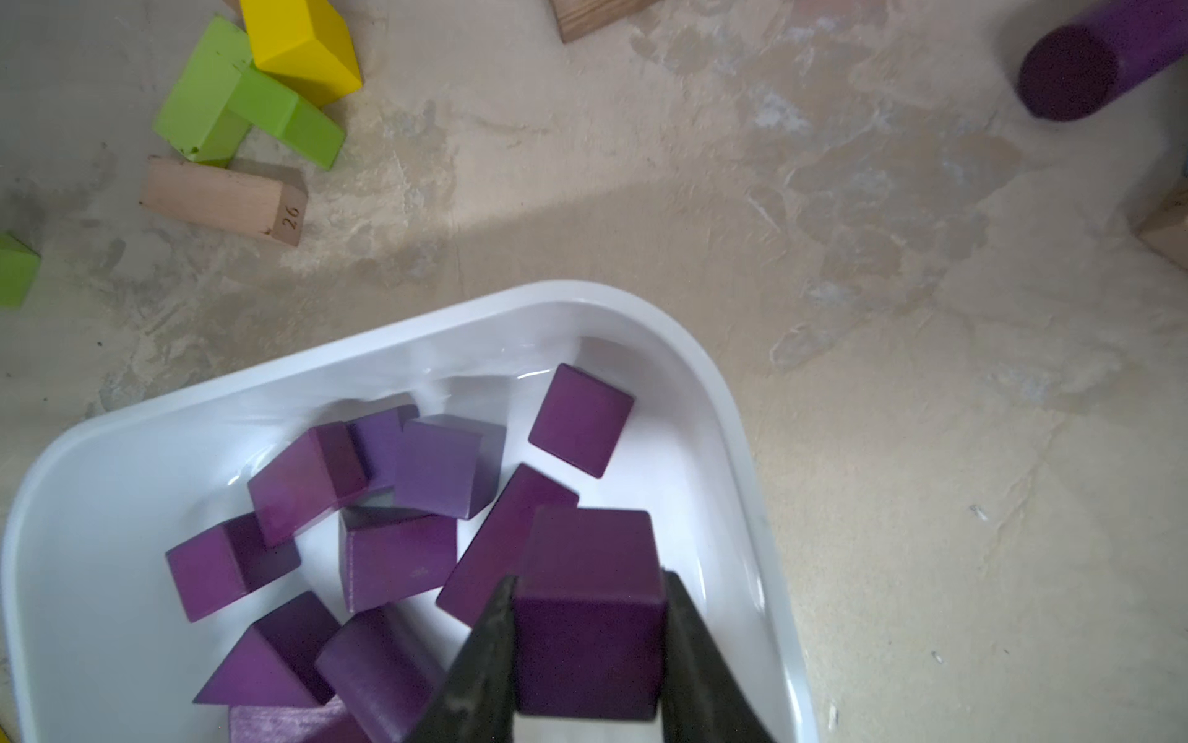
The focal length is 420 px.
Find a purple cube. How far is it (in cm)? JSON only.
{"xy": [588, 602], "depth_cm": 7.8}
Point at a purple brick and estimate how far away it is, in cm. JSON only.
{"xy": [489, 561], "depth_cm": 15.7}
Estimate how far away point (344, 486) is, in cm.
16.1
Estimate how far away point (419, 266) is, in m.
0.192
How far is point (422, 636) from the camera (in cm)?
18.6
